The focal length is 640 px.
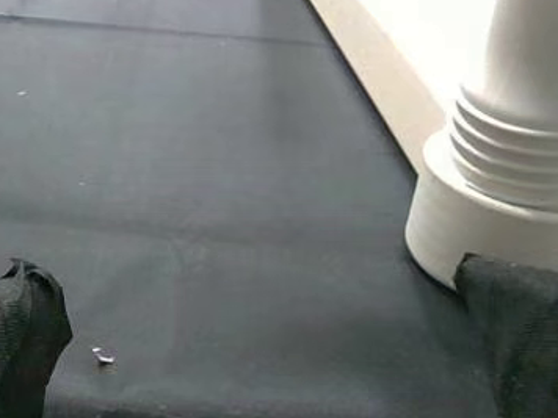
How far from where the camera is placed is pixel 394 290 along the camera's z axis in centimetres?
21.0

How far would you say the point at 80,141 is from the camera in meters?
0.27

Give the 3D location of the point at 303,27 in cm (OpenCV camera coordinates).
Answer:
(1.5, -11.8, 41.8)

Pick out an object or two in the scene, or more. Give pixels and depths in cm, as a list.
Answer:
- corner socket [532, 183]: 17.8 cm

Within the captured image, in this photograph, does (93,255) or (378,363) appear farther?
(93,255)

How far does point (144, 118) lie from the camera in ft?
0.96

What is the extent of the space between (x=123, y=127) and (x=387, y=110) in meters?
0.12

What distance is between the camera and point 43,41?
357 millimetres

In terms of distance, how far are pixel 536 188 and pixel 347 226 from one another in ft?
0.24

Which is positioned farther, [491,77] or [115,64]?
[115,64]

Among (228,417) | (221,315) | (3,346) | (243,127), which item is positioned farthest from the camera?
(243,127)

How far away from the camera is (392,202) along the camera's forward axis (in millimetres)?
253

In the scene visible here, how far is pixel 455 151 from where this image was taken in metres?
0.20

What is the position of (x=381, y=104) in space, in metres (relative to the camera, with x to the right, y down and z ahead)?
(0.048, -0.049, 0.308)

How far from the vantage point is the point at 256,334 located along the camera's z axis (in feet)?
0.61

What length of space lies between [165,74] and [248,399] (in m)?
0.22

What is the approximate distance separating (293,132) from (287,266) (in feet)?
0.32

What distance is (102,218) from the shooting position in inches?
8.87
